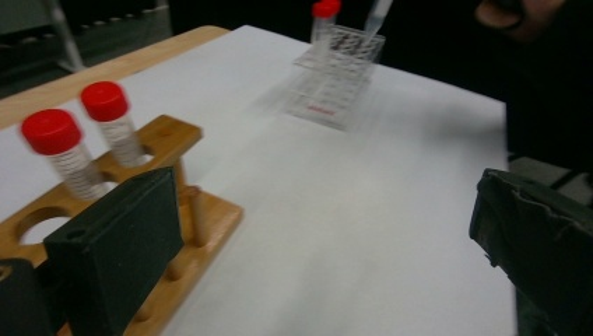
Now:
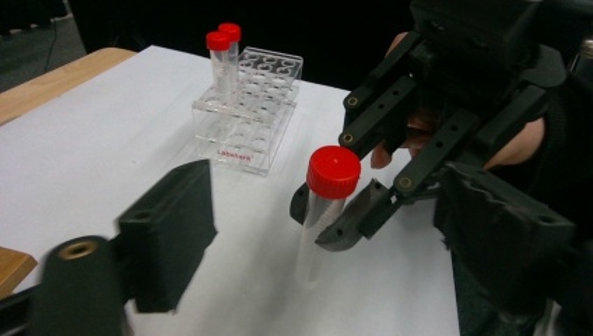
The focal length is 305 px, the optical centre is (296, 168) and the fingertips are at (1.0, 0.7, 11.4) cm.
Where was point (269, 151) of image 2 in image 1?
[351, 108]
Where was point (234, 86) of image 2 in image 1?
[327, 51]
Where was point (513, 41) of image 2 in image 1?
out of view
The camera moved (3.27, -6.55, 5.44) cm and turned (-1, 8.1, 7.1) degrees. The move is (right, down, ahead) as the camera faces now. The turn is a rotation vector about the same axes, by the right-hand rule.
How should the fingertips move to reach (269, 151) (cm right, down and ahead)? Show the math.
Same point in image 1: (351, 108)
Lens distortion: small
Corrected for the turn = (351, 108) rotated by (1, -8.1, -7.1) degrees = (299, 100)
Shift in y = 100 − 151 = -51 px
Pixels from centre = 100 − 168 = -68 px
Depth = (focal length × move down − pixels from centre × move ahead) ÷ shift = (305 × (-6.55) − (-68) × 5.44) ÷ (-51) = (-1997.75 − (-369.92)) ÷ (-51) = -1627.83 ÷ (-51) = 31.9 cm
Right of the camera = (x − centre x) × depth ÷ focal length = (269 − 296) × 31.9 ÷ 305 = -2.8 cm
Down from the camera = (y − centre y) × depth ÷ focal length = (151 − 168) × 31.9 ÷ 305 = -1.8 cm
From the fingertips = (right, down, depth) − fingertips = (-2.8, -1.8, 31.9) − (1.0, 0.7, 11.4) = (-3.8, -2.5, 20.5) cm
If I closed now, would that point be between the fingertips? no
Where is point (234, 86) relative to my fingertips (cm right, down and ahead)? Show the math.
Same point in image 1: (327, 51)
Lens distortion: small
Corrected for the turn = (327, 51) rotated by (1, -8.1, -7.1) degrees = (269, 45)
Shift in y = 45 − 86 = -41 px
Pixels from centre = 45 − 168 = -123 px
Depth = (focal length × move down − pixels from centre × move ahead) ÷ shift = (305 × (-6.55) − (-123) × 5.44) ÷ (-41) = (-1997.75 − (-669.12)) ÷ (-41) = -1328.63 ÷ (-41) = 32.4 cm
Right of the camera = (x − centre x) × depth ÷ focal length = (234 − 296) × 32.4 ÷ 305 = -6.6 cm
Down from the camera = (y − centre y) × depth ÷ focal length = (86 − 168) × 32.4 ÷ 305 = -8.7 cm
From the fingertips = (right, down, depth) − fingertips = (-6.6, -8.7, 32.4) − (1.0, 0.7, 11.4) = (-7.6, -9.4, 21.0) cm
If I closed now, would that point be between the fingertips? no
